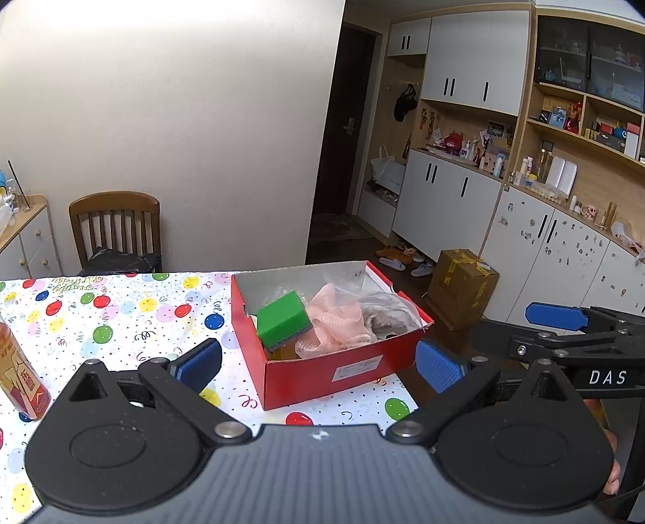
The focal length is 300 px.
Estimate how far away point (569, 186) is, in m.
1.405
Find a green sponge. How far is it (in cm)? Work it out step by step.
Position in the image: (283, 319)
Edges: (257, 335), (304, 308)
Apparent span = √((304 - 257)² + (335 - 308)²) = 54 px
True span ≈ 7.0 cm
Distance from the camera = focal length × true span / apparent span = 300 × 7.0 / 54 = 38.9 cm
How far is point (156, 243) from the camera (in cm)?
113.0
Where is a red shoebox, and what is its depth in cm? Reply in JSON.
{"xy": [283, 383], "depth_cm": 37.4}
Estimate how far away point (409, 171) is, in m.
2.484
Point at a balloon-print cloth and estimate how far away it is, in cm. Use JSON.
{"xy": [121, 321], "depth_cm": 49.0}
